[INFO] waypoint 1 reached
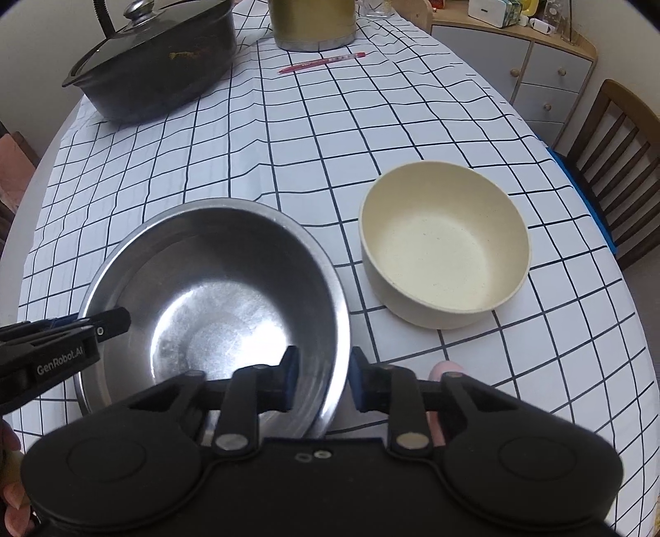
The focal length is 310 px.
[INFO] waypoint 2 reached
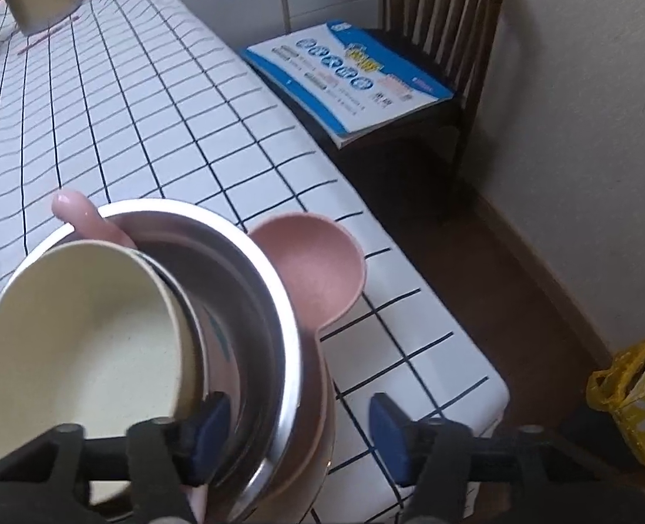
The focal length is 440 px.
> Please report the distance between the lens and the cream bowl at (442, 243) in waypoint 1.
22.7 cm
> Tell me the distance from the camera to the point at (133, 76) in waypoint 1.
25.4 cm
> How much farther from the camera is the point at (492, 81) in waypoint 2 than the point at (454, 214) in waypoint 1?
68.9 cm
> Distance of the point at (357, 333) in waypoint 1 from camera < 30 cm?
yes
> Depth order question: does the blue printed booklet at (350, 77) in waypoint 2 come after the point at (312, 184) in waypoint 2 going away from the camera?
yes
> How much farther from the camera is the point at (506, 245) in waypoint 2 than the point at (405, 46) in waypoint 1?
77.7 cm
